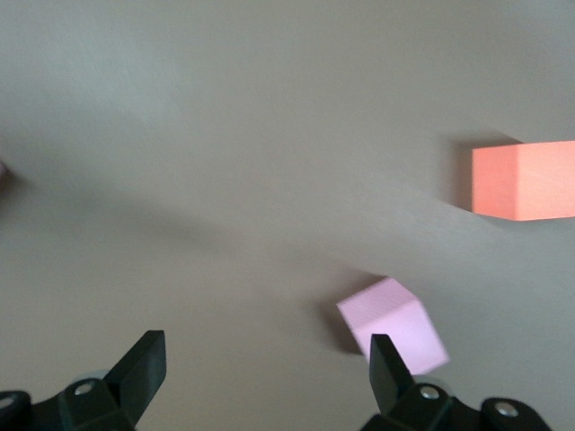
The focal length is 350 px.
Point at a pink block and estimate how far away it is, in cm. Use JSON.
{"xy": [384, 309], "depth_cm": 29.2}
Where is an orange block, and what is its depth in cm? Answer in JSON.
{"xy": [524, 181], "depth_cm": 27.7}
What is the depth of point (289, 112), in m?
0.310
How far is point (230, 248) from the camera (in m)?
0.322
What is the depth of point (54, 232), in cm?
30.7
